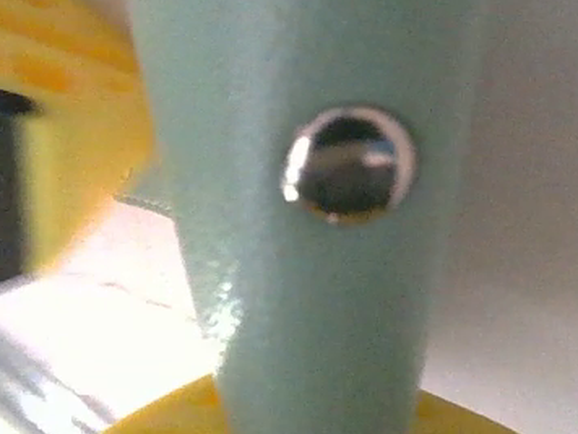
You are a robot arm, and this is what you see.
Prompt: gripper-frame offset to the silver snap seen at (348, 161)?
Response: 2 mm right; 52 mm up; 25 mm back

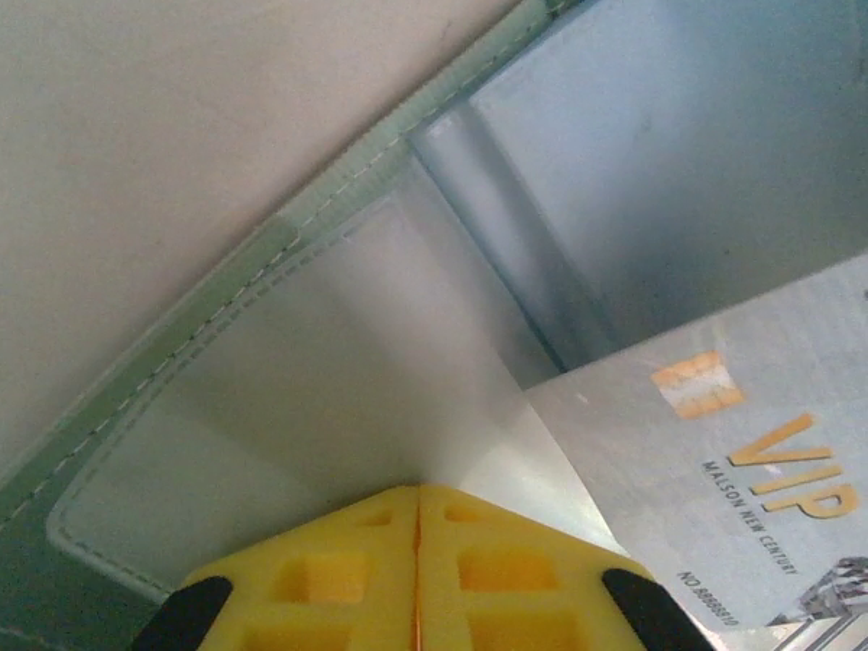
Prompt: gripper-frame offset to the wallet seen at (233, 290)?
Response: 24 mm left; 42 mm up; 3 mm back

